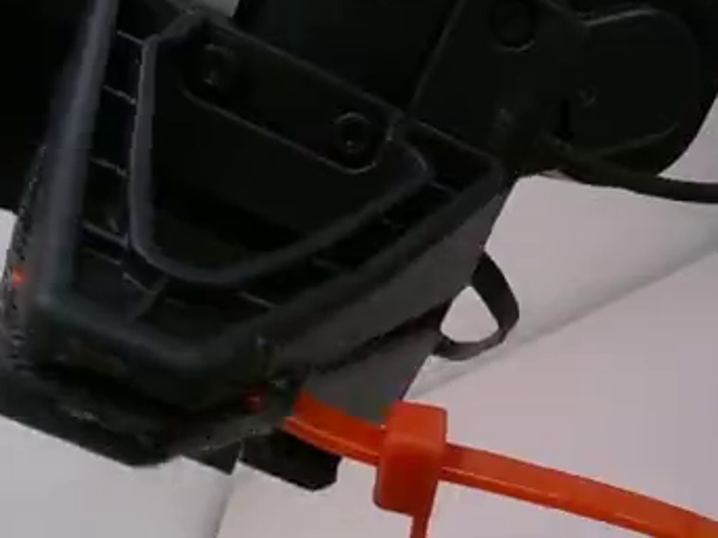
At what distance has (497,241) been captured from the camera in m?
0.904

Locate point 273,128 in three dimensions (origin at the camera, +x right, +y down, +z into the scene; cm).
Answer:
(-1.2, -2.0, 12.4)

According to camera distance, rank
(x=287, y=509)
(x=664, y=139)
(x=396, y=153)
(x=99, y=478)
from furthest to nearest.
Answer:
(x=287, y=509) → (x=99, y=478) → (x=664, y=139) → (x=396, y=153)

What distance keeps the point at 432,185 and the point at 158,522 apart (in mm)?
784

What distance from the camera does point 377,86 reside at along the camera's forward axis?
0.141 m

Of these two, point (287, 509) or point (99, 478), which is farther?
point (287, 509)

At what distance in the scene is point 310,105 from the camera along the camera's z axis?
0.410ft

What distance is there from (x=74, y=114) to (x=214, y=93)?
0.100ft

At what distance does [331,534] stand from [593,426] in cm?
26.8

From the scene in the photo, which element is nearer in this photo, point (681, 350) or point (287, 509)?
point (681, 350)

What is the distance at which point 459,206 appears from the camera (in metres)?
0.114

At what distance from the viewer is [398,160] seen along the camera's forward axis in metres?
0.122

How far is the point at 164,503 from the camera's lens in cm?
85.2

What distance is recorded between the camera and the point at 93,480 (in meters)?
0.773

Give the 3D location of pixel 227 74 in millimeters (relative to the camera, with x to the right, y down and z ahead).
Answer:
(-19, -27, 122)

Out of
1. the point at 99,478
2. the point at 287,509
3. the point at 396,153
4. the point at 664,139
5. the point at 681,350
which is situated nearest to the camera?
the point at 396,153

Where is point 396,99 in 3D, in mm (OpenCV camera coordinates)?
(7, -28, 141)

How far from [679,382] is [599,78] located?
554 mm

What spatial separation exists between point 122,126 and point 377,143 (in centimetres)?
3.9

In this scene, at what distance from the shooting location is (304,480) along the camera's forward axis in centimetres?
16.3

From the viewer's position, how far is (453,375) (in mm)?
947

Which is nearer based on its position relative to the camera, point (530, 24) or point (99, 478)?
point (530, 24)
